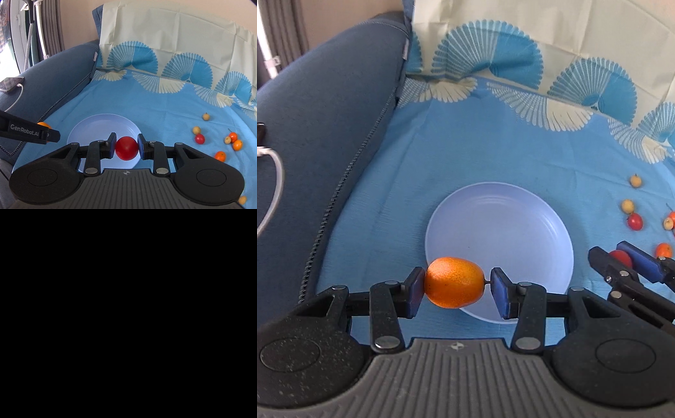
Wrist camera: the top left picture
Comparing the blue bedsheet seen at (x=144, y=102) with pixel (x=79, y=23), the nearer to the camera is the blue bedsheet seen at (x=144, y=102).
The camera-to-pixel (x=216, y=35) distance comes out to 0.379 m.
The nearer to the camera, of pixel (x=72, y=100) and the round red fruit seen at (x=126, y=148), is the round red fruit seen at (x=126, y=148).
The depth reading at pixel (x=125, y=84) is 0.533 m.
